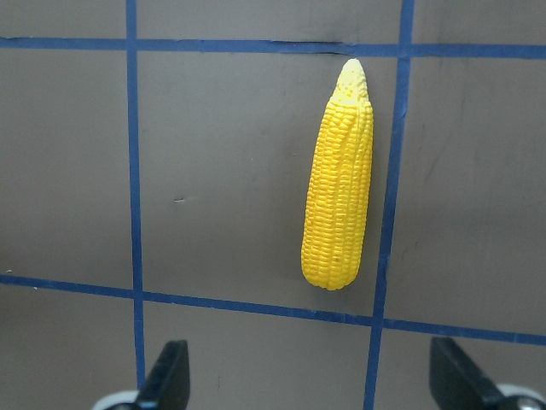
the corn at (334, 226) width, estimated (inches) ... 1.8
lens-to-corn at (334, 226) distance (inches) ... 12.2
the corn at (334, 226) estimated length (inches) ... 7.2
